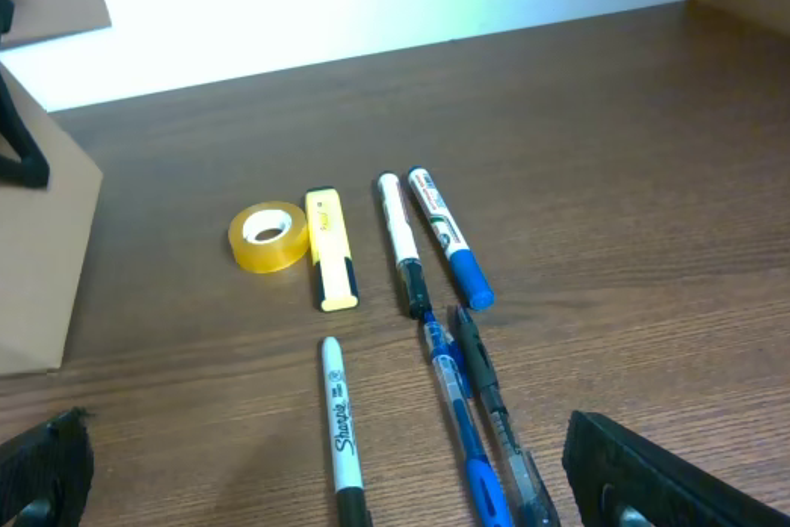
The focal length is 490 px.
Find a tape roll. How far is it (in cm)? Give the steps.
Location: (265, 255)
Endpoints: (228, 237), (307, 237)
Span in the image = 307 - 228 = 79 px
Real span ≈ 5.5 cm
Depth = focal length * real span / span in the image = 490 * 5.5 / 79 = 34.1 cm
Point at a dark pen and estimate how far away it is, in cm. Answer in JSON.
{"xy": [526, 471], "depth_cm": 21.6}
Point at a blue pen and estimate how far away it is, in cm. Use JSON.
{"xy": [465, 268], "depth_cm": 29.6}
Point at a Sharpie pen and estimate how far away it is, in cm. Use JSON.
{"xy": [395, 212], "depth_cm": 34.3}
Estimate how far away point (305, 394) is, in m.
0.262
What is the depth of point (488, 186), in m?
0.374
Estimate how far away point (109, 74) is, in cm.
55.7
